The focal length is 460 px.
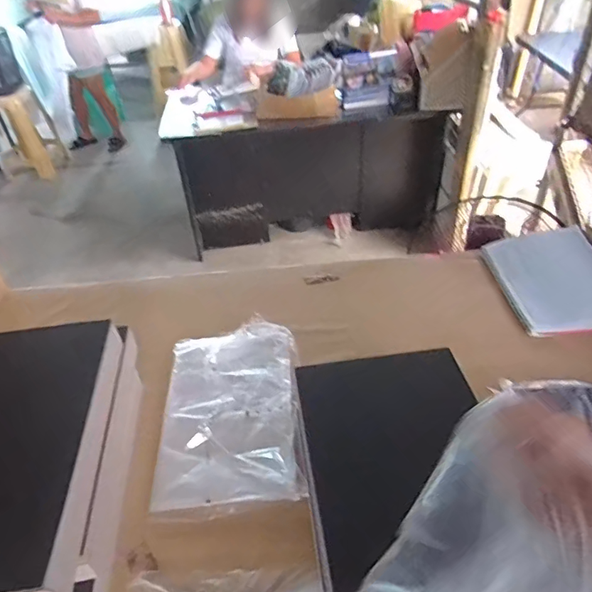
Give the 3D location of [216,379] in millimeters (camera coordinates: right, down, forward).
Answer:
(-146, 154, 847)

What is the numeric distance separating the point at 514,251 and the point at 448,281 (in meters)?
0.171

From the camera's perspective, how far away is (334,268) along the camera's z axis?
1125mm

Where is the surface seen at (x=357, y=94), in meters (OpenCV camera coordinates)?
(0.325, -1.073, 2.446)

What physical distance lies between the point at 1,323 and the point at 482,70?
6.985 ft

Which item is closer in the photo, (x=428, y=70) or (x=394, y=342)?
(x=394, y=342)

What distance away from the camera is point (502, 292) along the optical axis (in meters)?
1.006

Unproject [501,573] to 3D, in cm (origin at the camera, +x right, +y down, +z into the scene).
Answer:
(11.2, 15.2, 25.2)

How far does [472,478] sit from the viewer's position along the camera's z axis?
0.289 m

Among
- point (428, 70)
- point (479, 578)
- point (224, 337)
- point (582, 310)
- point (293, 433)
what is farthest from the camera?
point (428, 70)

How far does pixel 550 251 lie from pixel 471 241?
0.438m

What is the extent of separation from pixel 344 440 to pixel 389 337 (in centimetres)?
33.5

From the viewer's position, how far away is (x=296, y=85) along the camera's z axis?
2298 millimetres

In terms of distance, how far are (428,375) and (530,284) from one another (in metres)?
0.471

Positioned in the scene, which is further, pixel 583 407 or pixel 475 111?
pixel 475 111

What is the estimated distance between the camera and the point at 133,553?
64.5 centimetres

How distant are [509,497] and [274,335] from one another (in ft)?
2.172

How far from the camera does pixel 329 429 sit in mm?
819

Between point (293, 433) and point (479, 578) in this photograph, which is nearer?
point (479, 578)

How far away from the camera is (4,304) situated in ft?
3.508

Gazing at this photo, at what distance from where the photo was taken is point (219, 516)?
0.668 metres

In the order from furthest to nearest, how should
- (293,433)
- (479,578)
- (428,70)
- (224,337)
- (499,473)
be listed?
(428,70), (224,337), (293,433), (499,473), (479,578)

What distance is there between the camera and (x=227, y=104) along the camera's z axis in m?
2.521
